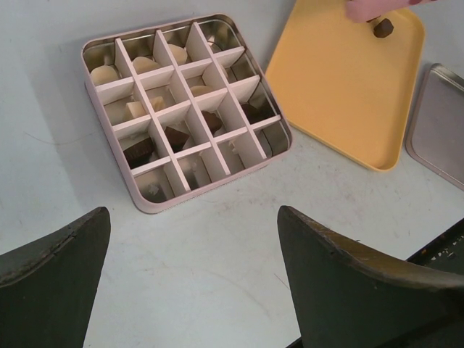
- After a vertical cut through the gripper's center, which piece, right or left, should I keep to get rid of the chocolate @ (138,152)?
- right
- Swiping the chocolate @ (138,152) away from the gripper: right or left, from the camera's view?
- left
